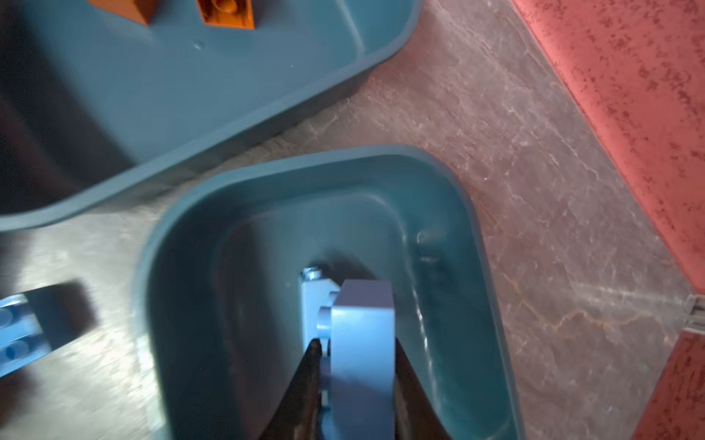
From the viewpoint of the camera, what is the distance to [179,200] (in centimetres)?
9.9

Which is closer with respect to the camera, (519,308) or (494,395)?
(494,395)

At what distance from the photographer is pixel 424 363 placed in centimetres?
18.9

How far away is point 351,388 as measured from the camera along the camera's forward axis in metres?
0.071

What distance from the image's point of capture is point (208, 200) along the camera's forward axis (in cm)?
10.6

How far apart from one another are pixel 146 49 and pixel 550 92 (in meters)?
0.349

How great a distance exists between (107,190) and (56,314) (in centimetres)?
10.2

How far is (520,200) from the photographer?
0.762ft

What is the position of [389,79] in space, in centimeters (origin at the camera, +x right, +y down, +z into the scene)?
(3.4, -10.4, 20.3)

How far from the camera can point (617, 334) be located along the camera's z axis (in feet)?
0.837

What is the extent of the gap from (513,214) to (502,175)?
3.6 centimetres

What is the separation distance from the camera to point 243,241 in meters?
0.160

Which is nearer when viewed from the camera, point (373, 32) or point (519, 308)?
point (373, 32)

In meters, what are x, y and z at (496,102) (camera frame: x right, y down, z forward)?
(0.139, -0.098, 0.232)

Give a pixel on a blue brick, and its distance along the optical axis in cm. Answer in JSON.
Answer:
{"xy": [362, 334], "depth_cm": 7.2}

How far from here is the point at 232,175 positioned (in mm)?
104

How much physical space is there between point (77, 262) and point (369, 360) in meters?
0.177

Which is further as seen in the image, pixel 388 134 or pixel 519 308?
pixel 519 308
